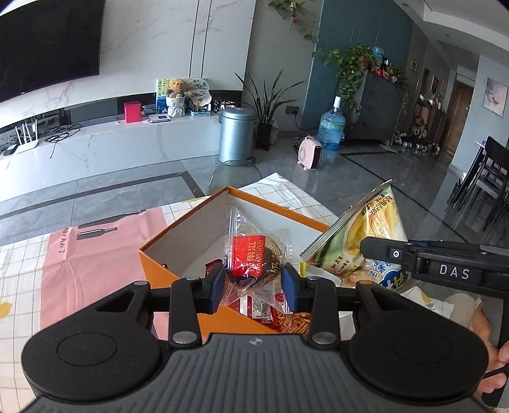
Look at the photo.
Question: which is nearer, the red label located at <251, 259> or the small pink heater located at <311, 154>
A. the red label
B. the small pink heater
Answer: A

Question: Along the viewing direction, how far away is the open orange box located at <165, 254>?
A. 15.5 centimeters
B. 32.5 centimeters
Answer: B

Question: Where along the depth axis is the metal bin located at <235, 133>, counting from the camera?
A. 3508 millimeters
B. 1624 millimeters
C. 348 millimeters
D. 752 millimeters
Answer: B

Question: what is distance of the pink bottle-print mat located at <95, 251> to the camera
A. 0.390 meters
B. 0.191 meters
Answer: A

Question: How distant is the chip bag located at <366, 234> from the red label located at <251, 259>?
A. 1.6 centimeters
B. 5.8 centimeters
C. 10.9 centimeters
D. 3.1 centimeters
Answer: C

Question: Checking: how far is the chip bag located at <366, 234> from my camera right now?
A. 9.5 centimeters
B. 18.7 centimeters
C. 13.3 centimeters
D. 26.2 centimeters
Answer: B

